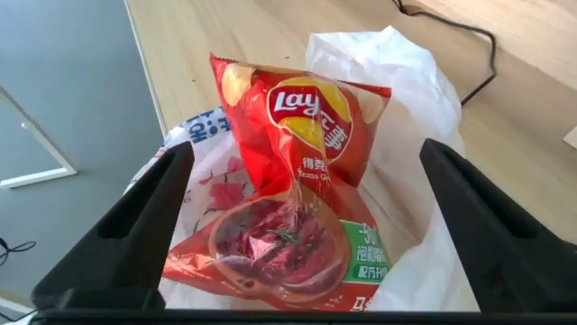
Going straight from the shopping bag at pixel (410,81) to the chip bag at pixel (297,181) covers 16.7 cm.
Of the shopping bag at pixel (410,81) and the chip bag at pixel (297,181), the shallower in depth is the chip bag.
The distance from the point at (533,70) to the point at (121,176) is 151.9 cm.
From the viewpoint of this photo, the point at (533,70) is 41.2 cm away.
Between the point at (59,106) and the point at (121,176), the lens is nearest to the point at (121,176).
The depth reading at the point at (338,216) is 16.3 cm.
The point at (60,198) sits 133.9 cm from the camera.
